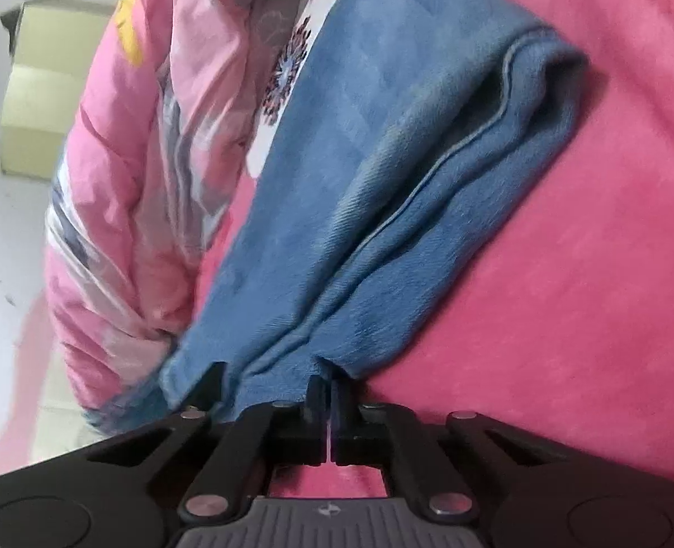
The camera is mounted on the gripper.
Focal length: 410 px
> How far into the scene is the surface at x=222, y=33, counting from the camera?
424 mm
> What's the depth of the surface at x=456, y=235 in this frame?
116 mm
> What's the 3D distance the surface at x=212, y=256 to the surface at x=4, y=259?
1714 mm
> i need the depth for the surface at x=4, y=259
1537 mm
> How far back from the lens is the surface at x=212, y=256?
586 mm
